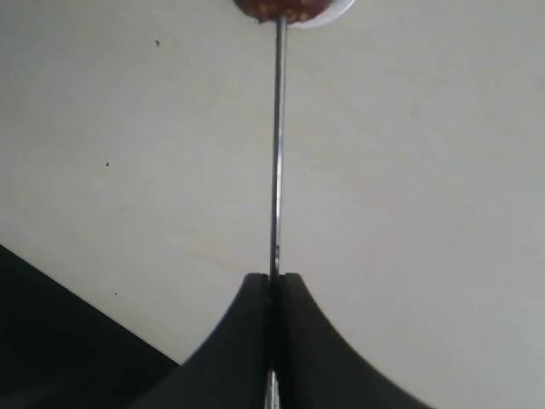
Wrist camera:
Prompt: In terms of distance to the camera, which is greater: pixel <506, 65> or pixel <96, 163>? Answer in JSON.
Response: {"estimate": "pixel <96, 163>"}

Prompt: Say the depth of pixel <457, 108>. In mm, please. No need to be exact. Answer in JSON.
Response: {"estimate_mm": 224}

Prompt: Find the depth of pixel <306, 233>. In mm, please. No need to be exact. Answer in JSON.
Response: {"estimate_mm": 248}

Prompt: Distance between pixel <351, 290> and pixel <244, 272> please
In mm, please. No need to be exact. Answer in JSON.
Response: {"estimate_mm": 65}

